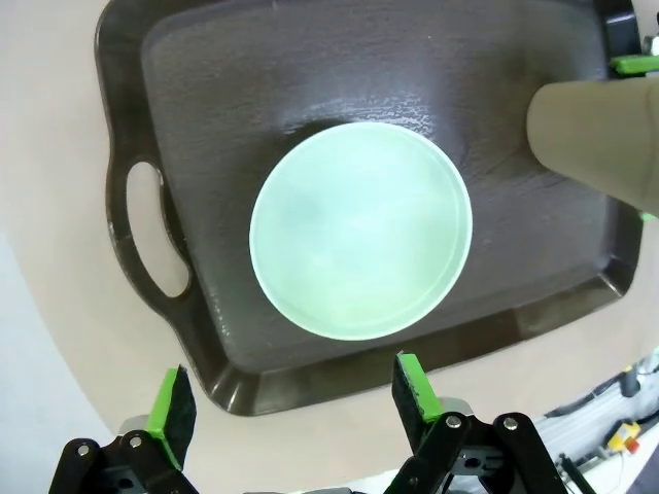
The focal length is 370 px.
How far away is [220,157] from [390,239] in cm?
11.2

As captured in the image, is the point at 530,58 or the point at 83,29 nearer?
the point at 83,29

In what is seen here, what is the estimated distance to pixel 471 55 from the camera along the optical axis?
20.5cm

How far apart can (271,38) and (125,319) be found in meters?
0.213

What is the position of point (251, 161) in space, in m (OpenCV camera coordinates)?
(-0.041, -0.056, 0.215)

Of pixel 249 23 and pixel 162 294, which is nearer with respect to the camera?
pixel 249 23

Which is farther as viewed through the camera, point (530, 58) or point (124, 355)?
point (124, 355)

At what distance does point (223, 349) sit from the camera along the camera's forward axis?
25.8 centimetres

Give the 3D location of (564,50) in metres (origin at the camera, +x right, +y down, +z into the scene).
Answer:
(0.182, -0.152, 0.208)

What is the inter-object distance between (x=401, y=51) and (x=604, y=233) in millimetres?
243

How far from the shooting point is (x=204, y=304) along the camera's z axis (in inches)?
9.55

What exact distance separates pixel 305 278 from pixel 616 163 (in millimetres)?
181

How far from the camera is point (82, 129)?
0.633 ft

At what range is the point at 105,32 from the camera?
15.5 cm

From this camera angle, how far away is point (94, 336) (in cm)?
24.5

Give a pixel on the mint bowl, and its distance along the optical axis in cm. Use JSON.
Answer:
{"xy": [360, 228], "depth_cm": 22.1}

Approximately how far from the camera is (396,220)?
21.7 centimetres

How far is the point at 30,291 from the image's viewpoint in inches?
8.89
